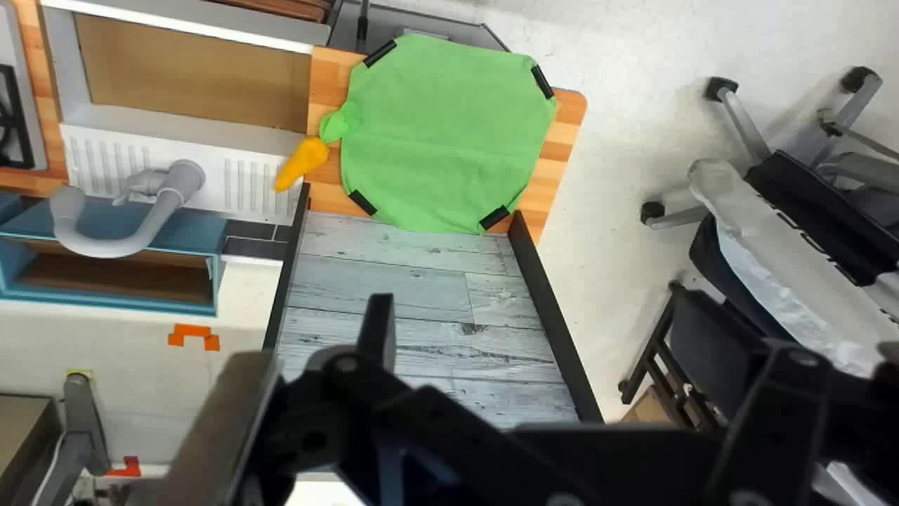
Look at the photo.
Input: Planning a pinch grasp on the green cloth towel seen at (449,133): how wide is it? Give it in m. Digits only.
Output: 0.299
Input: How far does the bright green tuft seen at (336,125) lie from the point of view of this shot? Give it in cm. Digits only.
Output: 73.8
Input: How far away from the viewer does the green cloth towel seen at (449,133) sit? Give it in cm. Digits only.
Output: 76.0
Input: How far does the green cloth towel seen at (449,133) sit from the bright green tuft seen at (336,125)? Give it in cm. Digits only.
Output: 16.3
